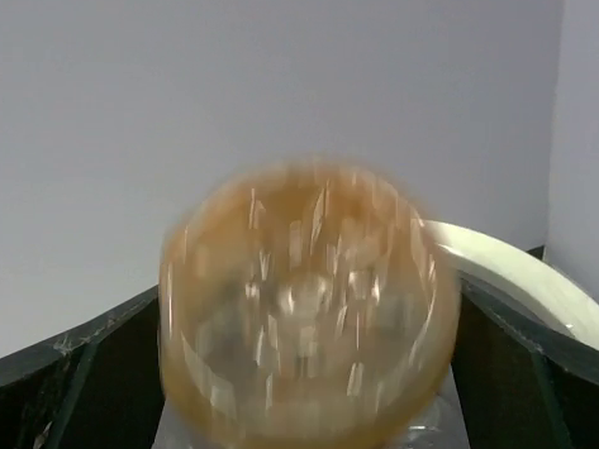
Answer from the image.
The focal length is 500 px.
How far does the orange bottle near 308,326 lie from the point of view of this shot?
0.115 m

